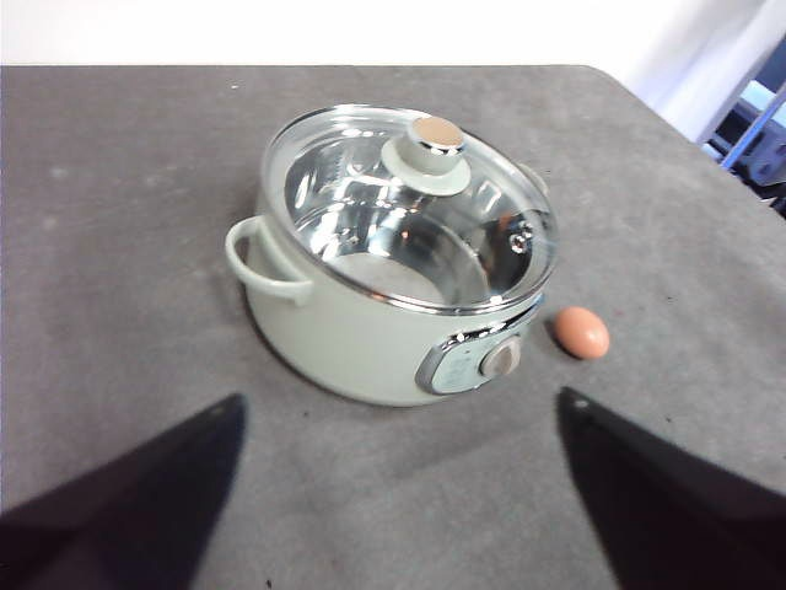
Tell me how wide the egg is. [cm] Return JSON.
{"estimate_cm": 6}
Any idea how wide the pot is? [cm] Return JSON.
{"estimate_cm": 21}
